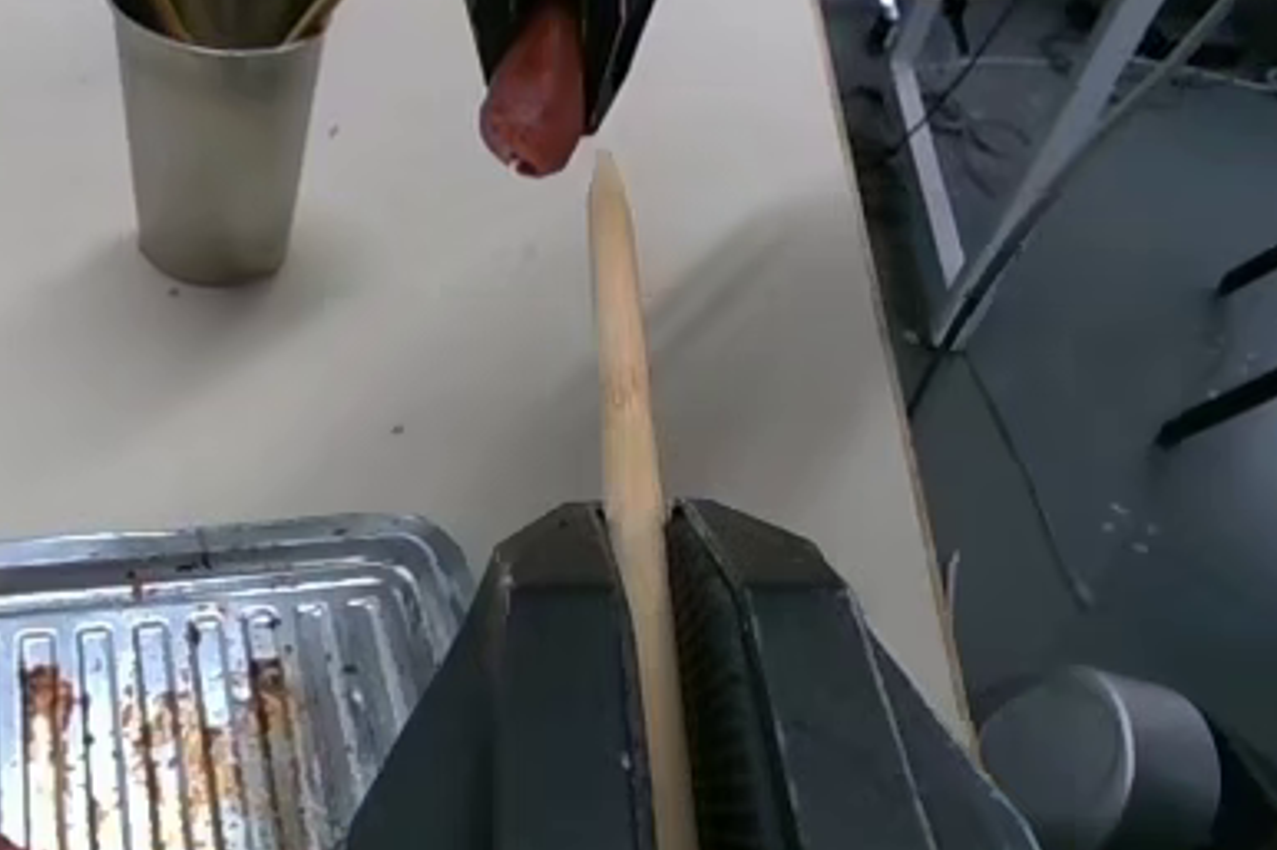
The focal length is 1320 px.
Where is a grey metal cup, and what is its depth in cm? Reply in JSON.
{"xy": [220, 107], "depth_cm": 35.5}
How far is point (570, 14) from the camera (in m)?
0.23
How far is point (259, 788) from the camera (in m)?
0.27
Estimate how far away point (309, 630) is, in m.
0.30
